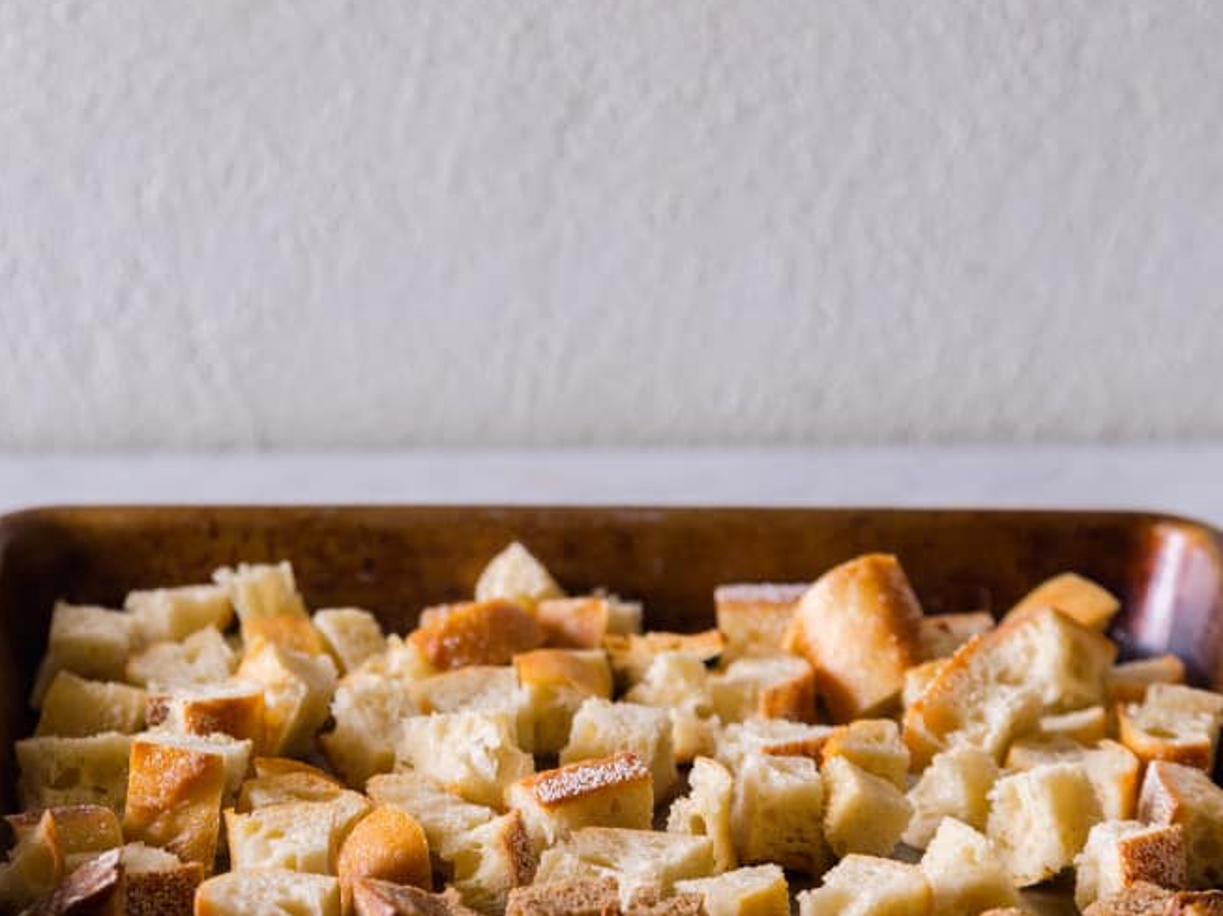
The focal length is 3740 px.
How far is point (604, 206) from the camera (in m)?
0.795
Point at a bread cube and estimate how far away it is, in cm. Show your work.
Location: (858, 634)
Opposite edges: (847, 720), (868, 553)
Size in pixels = sqrt((868 - 847)^2 + (720 - 553)^2) = 168 px
True size: about 3.1 cm
Distance from the camera = focal length * true size / size in pixels = 3740 * 3.1 / 168 = 69.0 cm
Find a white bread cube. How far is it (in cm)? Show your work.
Location: (628, 858)
Opposite edges: (538, 862), (710, 858)
Size in pixels = sqrt((710 - 538)^2 + (862 - 858)^2) = 172 px
True size: about 2.9 cm
Distance from the camera = focal length * true size / size in pixels = 3740 * 2.9 / 172 = 63.1 cm
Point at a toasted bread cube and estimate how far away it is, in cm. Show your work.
Location: (1008, 684)
Opposite edges: (907, 735), (1102, 637)
Size in pixels = sqrt((1102 - 907)^2 + (735 - 637)^2) = 218 px
True size: about 3.9 cm
Distance from the camera = focal length * true size / size in pixels = 3740 * 3.9 / 218 = 66.9 cm
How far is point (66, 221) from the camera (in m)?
0.789
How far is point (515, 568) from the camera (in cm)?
70.9
